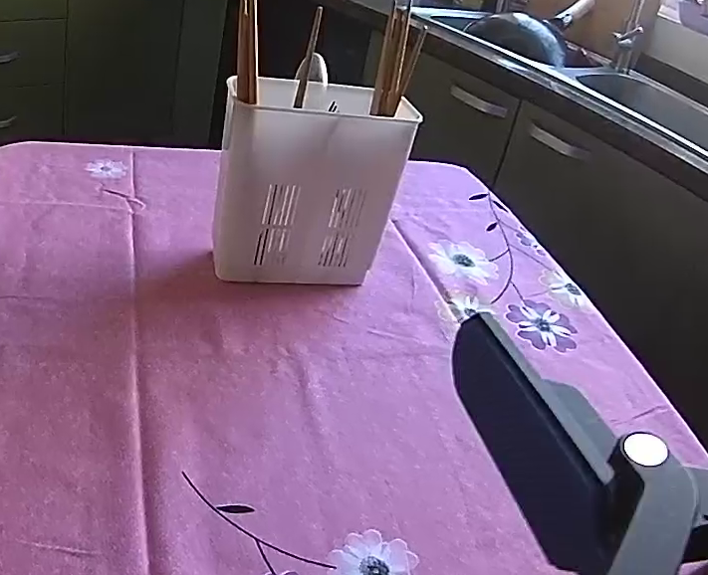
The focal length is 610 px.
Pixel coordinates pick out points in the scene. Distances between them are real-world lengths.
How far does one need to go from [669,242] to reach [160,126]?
175.1cm

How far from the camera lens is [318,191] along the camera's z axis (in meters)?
0.458

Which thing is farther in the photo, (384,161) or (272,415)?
(384,161)

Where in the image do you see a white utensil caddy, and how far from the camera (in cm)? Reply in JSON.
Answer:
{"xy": [314, 187], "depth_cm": 45.4}

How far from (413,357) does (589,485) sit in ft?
1.308

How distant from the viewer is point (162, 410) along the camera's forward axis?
0.374 meters

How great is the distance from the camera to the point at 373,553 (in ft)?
1.094

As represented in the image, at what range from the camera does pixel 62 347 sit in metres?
0.386

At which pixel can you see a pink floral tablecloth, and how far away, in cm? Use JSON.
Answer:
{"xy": [227, 446], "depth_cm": 36.8}

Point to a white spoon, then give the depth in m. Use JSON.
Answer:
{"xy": [312, 78], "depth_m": 0.465}

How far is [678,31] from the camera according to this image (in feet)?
4.001

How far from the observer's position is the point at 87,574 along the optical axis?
0.272 meters

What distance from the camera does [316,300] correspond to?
0.506 meters

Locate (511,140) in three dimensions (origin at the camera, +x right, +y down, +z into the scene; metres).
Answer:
(0.284, -0.243, 1.038)

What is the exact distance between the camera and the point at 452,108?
1118 mm

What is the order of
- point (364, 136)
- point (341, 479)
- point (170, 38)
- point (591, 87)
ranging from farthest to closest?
point (170, 38), point (591, 87), point (364, 136), point (341, 479)

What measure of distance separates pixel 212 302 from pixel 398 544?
238mm

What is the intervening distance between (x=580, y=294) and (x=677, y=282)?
14.49 inches

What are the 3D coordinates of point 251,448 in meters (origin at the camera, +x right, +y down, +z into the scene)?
(-0.059, 0.102, 0.372)

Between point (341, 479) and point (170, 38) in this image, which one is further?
point (170, 38)
